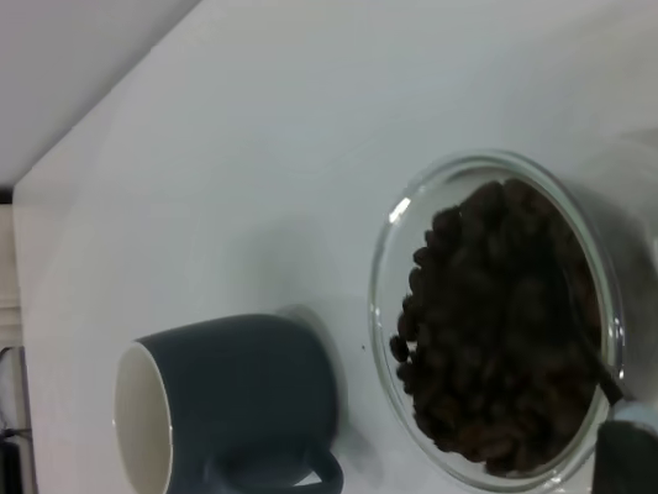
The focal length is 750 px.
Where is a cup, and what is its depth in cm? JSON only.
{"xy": [227, 401], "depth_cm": 33.8}
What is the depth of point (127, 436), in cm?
37.8
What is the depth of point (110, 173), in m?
0.63
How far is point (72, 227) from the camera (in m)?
0.72
